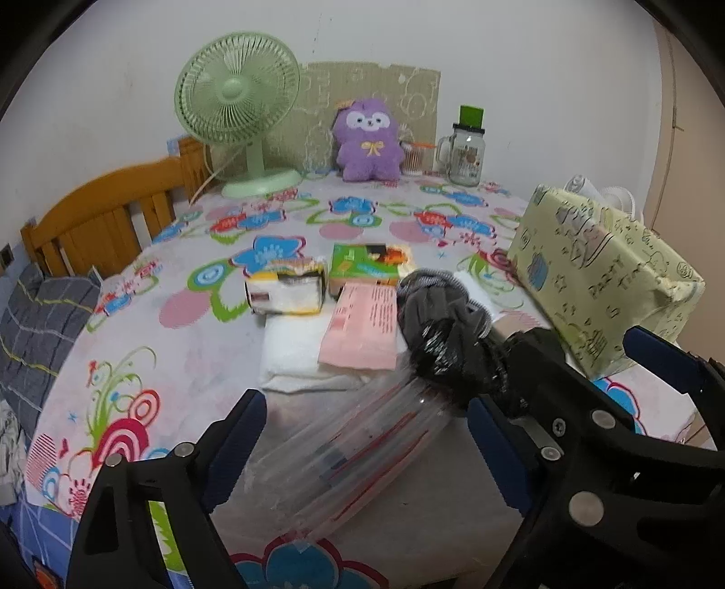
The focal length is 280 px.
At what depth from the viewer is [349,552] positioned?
93mm

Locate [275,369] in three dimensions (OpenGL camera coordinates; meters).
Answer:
(-0.050, -0.029, -0.150)

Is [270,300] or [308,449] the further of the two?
[270,300]

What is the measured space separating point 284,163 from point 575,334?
67.7 cm

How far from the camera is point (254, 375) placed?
169 mm

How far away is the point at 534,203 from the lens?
212 mm

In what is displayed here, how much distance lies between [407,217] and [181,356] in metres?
0.324

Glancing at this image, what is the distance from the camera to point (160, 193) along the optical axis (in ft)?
1.737

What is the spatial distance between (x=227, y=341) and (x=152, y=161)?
0.685m

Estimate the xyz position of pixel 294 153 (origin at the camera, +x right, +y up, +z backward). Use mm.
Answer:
(-172, 396, -580)

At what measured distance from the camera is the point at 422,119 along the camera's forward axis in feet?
1.824

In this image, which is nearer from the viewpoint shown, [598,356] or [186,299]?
[598,356]

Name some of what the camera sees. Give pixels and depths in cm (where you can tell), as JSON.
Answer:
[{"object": "black bag", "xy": [449, 363], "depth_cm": 13.1}, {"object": "small yellow carton", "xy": [286, 290], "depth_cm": 17.7}, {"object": "green packet", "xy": [367, 263], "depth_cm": 22.5}, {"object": "clear plastic bag", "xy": [354, 458]}, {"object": "white folded cloth", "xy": [290, 358], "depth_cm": 15.1}, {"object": "pink pack", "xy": [363, 326], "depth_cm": 15.7}]

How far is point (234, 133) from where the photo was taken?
35.8cm

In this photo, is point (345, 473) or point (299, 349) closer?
point (345, 473)

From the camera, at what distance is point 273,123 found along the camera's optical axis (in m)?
0.376

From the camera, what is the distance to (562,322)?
191 mm

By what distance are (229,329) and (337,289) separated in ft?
0.300
